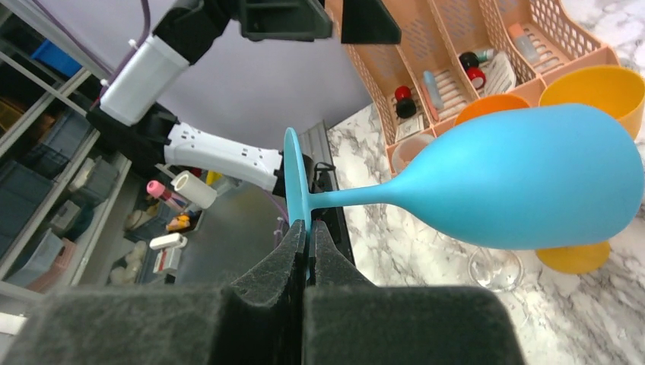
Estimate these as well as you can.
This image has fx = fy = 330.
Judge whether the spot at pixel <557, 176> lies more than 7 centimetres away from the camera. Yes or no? Yes
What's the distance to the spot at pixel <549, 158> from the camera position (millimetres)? 150 millimetres
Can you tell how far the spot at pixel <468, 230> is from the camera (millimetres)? 161 millimetres
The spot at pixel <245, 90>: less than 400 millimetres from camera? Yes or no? No
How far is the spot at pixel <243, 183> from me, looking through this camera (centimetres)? 94.0 centimetres
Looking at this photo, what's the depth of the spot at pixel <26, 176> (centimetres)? 181.4 centimetres
